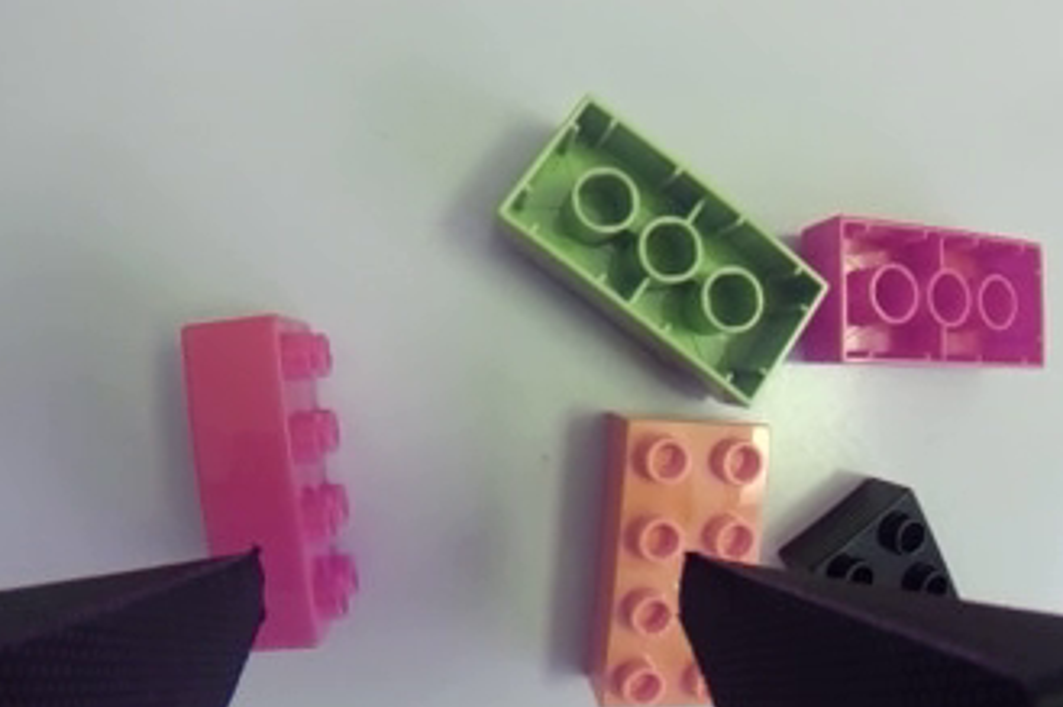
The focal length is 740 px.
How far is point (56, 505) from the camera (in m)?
0.158
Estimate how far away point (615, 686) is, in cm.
14.3
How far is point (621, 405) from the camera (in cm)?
16.1
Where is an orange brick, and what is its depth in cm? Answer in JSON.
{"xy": [686, 479], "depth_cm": 14.2}
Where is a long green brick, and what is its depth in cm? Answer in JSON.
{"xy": [615, 214], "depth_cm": 14.7}
